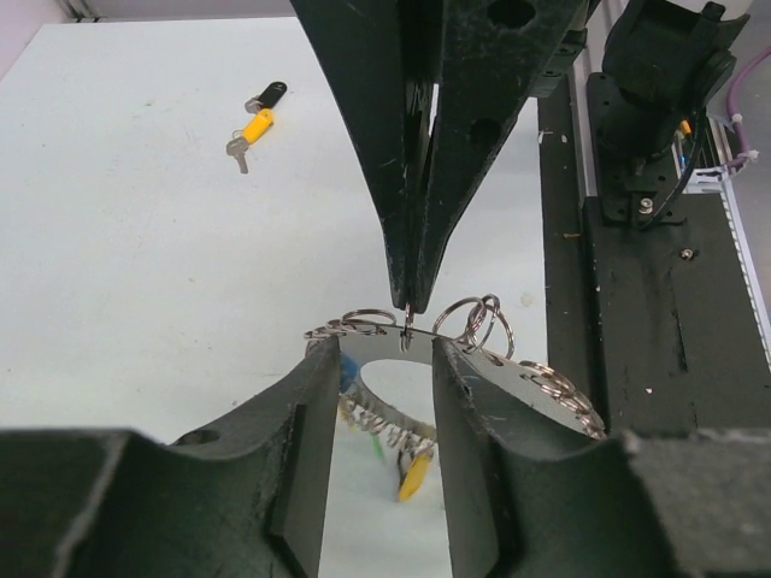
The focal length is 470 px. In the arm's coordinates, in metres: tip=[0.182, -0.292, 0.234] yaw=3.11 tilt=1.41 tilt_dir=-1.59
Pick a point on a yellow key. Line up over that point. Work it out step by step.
Yellow key: at (416, 475)
Where the gripper would land: (422, 468)
Gap right in the picture ≈ -0.005 m
Gap up in the picture ≈ -0.006 m
Picture right, in the arm's axes = (cos(yaw), sin(yaw)) = (cos(3.11), sin(3.11)) = (-1.000, 0.032)
Picture up, in the arm's axes = (-sin(yaw), cos(yaw)) = (-0.032, -1.000)
Move = gap right * picture right + gap up * picture up = -0.005 * (-1.000, 0.032) + (-0.006) * (-0.032, -1.000) = (0.005, 0.006) m
Target = tip + move = (0.182, -0.292) + (0.005, 0.006) = (0.187, -0.286) m
Length of the move = sqrt(0.005^2 + 0.006^2) = 0.008 m
Lined up before moving (within 0.02 m)? 0.008 < 0.02, so yes
